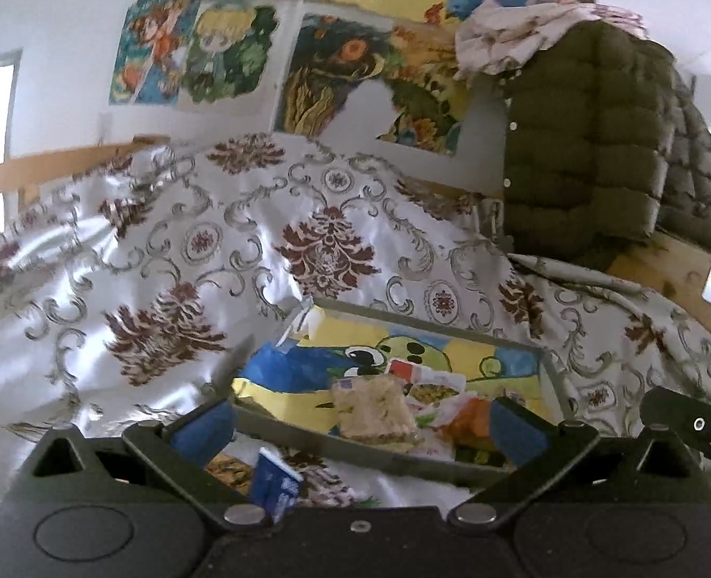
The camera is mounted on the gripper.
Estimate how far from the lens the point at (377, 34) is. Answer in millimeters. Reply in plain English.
I'd say 949 mm.
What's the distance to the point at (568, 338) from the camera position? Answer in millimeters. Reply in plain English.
564 mm from the camera.
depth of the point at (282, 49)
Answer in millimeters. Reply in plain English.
950 mm, roughly.
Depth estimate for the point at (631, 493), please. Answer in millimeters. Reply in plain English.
Roughly 53 mm from the viewpoint.
